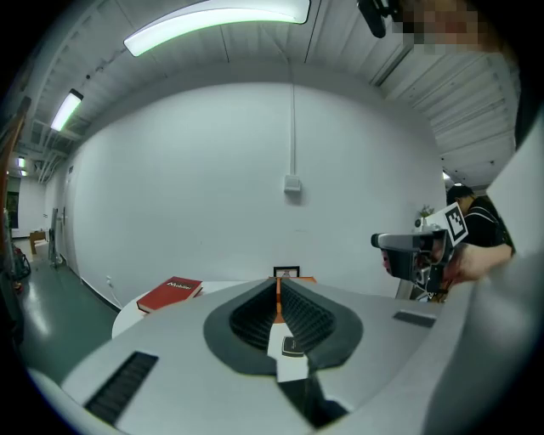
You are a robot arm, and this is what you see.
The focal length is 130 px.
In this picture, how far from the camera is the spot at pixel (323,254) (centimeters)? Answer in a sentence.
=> In camera coordinates, the spot at pixel (323,254) has a depth of 72.4 centimeters.
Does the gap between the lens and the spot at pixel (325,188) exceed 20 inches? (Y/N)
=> Y
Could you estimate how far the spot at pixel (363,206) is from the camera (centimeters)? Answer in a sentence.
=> The camera sees the spot at pixel (363,206) at a depth of 73.6 centimeters.
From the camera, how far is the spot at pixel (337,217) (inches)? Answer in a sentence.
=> Measured from the camera, the spot at pixel (337,217) is 28.7 inches away.
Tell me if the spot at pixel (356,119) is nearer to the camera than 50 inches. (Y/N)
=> Y
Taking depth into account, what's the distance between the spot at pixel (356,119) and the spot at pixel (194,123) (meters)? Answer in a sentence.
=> The actual distance between the spot at pixel (356,119) and the spot at pixel (194,123) is close to 1.205 meters.
